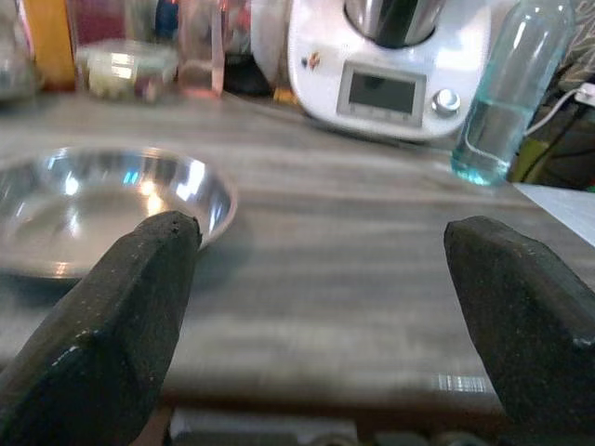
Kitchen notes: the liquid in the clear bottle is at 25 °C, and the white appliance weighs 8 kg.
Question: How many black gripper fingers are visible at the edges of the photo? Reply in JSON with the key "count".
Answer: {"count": 2}

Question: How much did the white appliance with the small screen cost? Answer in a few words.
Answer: Can't tell from the photo.

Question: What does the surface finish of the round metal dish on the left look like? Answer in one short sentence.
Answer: It is smooth and shiny, with bright reflections of lights.

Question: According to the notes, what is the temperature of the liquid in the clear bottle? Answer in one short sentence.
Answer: The liquid in the clear bottle is at 25 °C.

Question: If I'm looking through this camera, how far away is the spot at x=103, y=205?
Answer: Maybe 0.27 m.

